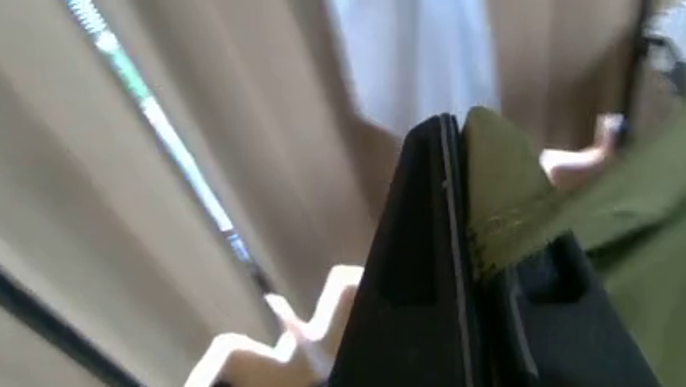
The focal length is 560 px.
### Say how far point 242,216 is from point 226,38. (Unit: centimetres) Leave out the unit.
27.5

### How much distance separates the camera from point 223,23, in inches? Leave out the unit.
28.4

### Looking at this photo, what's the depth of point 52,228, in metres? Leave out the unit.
0.781

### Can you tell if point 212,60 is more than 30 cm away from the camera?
yes

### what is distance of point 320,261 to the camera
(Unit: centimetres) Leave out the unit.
111.4

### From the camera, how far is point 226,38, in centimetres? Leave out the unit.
73.8

